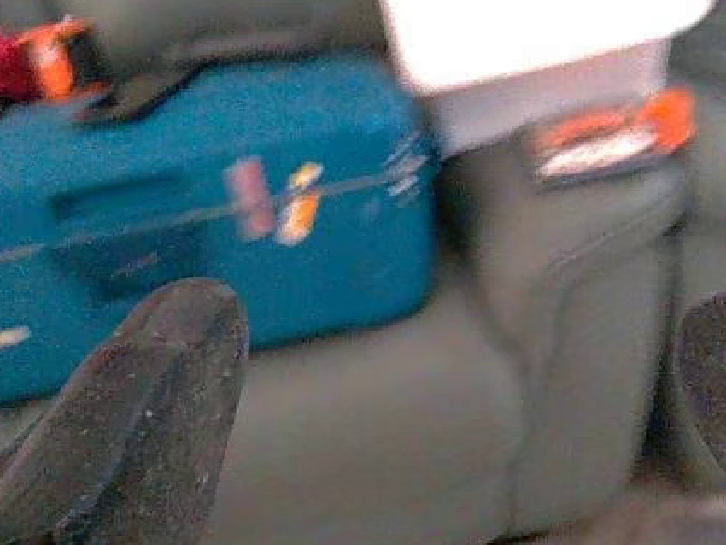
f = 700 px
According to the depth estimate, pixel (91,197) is 0.689 metres from the camera.
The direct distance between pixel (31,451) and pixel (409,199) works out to 0.675 metres.
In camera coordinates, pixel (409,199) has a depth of 0.730 metres.
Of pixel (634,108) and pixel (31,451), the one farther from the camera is pixel (634,108).
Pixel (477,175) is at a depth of 0.872 metres.
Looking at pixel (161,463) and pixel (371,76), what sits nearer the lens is pixel (161,463).
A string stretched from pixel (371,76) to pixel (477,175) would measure 0.180 metres.
